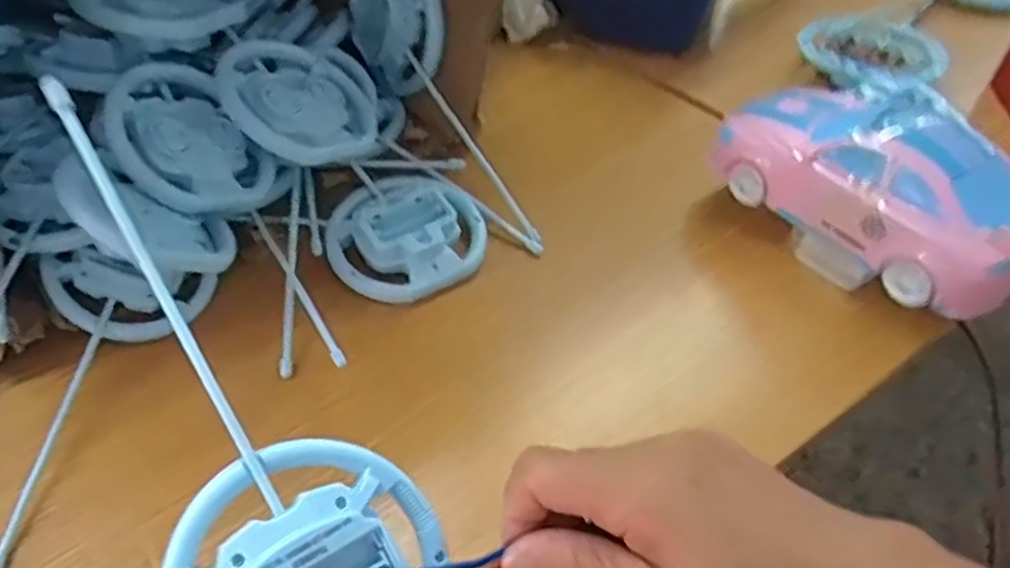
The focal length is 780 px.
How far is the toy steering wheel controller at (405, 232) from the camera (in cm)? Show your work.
Edge pixels: (324, 239), (488, 239)
True size ≈ 10.8 cm
Apparent size = 488 - 324 = 164 px
Distance = focal length * true size / apparent size = 780 * 10.8 / 164 = 51.4 cm
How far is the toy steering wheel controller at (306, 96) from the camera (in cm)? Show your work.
Edge pixels: (220, 103), (376, 103)
True size ≈ 10.1 cm
Apparent size = 376 - 220 = 156 px
Distance = focal length * true size / apparent size = 780 * 10.1 / 156 = 50.5 cm
